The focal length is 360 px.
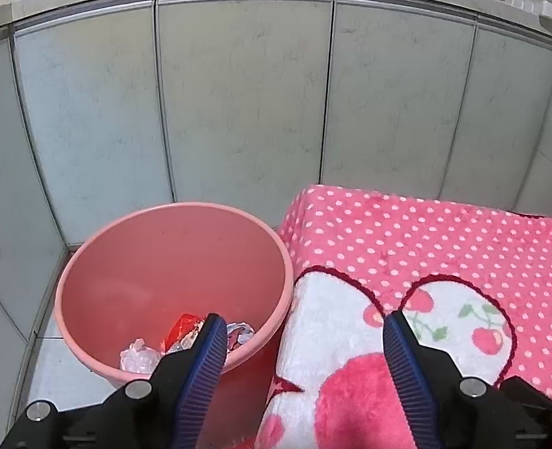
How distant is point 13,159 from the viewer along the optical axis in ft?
2.267

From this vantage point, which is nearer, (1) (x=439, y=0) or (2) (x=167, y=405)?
(2) (x=167, y=405)

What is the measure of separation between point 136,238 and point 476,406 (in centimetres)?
38.2

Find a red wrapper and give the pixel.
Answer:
[183, 330]

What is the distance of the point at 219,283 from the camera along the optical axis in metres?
0.437

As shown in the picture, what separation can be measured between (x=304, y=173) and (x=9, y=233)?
0.770m

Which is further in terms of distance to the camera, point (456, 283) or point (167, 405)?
point (456, 283)

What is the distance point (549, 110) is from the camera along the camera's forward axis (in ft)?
2.894

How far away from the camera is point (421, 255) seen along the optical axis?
339 millimetres

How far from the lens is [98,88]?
73.0cm

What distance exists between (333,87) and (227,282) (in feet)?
1.923

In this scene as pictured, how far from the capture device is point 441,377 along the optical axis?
0.081 meters

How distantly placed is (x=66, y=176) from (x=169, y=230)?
64.1cm

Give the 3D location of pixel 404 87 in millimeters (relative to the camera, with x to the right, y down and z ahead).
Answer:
(322, -351, 827)

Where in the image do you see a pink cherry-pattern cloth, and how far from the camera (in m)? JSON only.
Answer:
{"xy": [485, 266], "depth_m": 0.325}

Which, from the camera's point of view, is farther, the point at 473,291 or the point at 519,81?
the point at 519,81

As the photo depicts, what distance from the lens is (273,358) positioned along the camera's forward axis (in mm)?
290

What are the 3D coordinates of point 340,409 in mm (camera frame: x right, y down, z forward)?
(41, 123, 214)

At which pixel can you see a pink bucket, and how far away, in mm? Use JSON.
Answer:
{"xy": [135, 266], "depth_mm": 400}

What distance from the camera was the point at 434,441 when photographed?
66 mm
